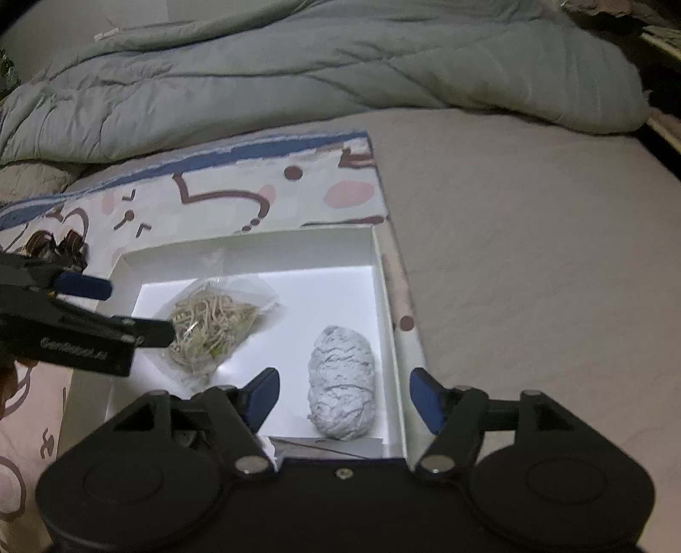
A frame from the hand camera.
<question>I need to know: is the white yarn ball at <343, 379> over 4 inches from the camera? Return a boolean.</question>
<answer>True</answer>
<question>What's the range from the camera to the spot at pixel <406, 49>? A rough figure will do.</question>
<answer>18 inches</answer>
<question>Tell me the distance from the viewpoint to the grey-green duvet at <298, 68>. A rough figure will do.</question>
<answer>19 inches</answer>
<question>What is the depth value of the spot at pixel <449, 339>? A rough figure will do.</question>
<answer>11 inches</answer>
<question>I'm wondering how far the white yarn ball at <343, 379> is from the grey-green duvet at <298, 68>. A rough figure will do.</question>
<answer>22 inches</answer>
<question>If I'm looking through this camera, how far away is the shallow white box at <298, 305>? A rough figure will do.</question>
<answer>11 inches</answer>
